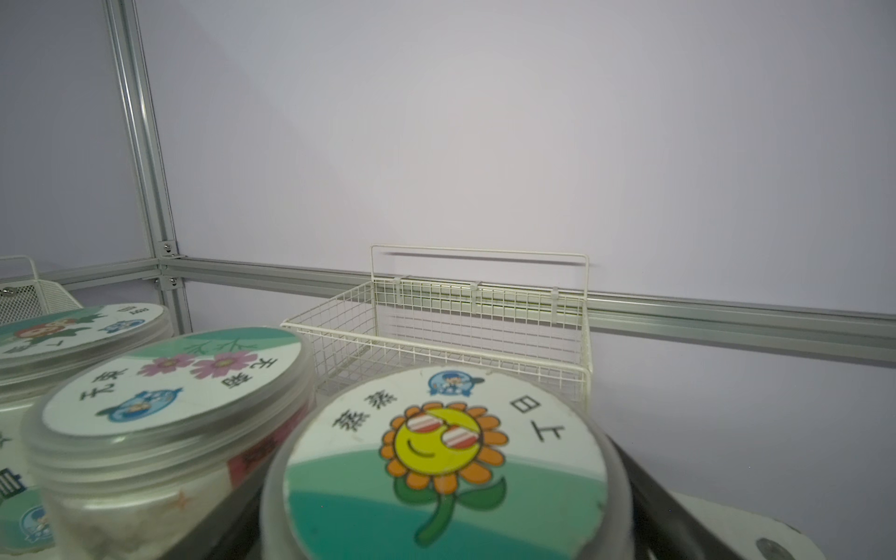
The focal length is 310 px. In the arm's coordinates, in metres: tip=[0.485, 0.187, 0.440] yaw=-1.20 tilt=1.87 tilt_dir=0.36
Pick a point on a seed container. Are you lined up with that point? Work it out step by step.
Seed container: pixel (445, 461)
Going straight down, the gripper lands at: (444, 452)
Error right in the image ≈ 0.001 m
Error up in the image ≈ -0.023 m
Image right, in the arm's axes = (cos(yaw), sin(yaw)) = (cos(-1.20), sin(-1.20)) = (0.362, -0.932)
Image up, in the arm's axes = (-sin(yaw), cos(yaw)) = (0.932, 0.362)
Move = error right · image right + error up · image up = 0.001 · (0.362, -0.932) + (-0.023) · (0.932, 0.362) = (-0.021, -0.009) m
Target = tip + move = (0.485, 0.187) + (-0.021, -0.009) = (0.464, 0.178) m
Distance to move = √((-0.021)² + (-0.009)²) = 0.023 m
Lined up (within 0.02 m)? 0.023 ≥ 0.02, so no
